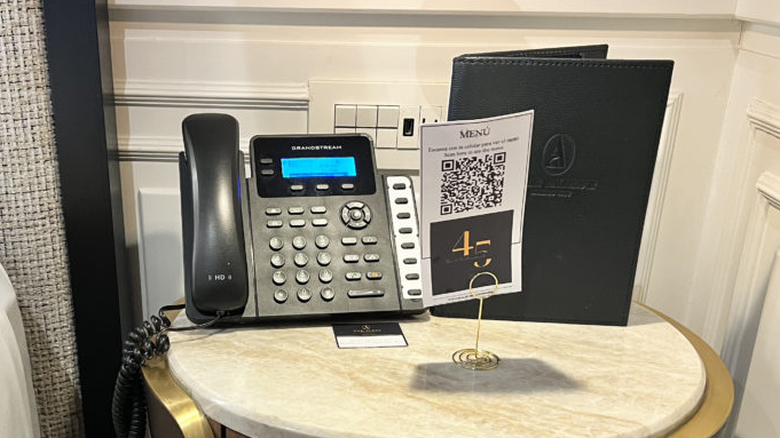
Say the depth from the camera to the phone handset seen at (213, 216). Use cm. around 111.9 centimeters
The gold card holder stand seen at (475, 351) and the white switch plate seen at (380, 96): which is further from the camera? the white switch plate
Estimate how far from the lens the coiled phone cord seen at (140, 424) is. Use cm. around 117.4 centimeters
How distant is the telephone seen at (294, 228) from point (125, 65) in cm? around 34.5 centimeters
